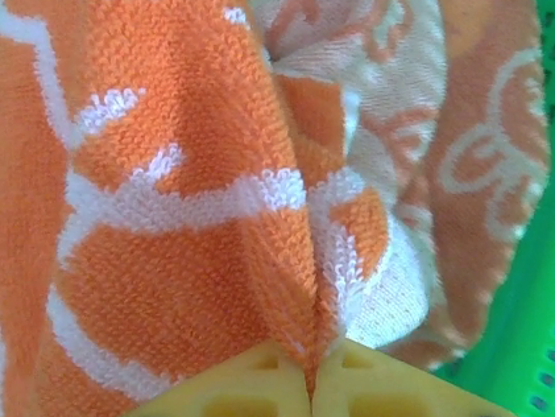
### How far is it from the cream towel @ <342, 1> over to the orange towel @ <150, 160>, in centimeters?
It's about 8.7 cm.

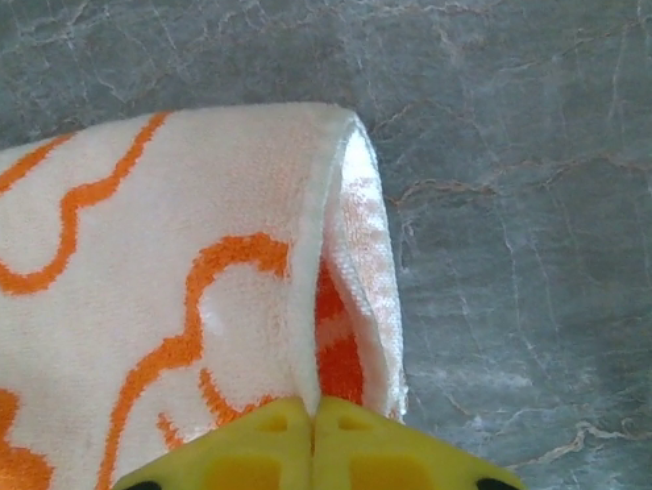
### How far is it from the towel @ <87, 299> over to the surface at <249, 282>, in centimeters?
It's about 5.3 cm.

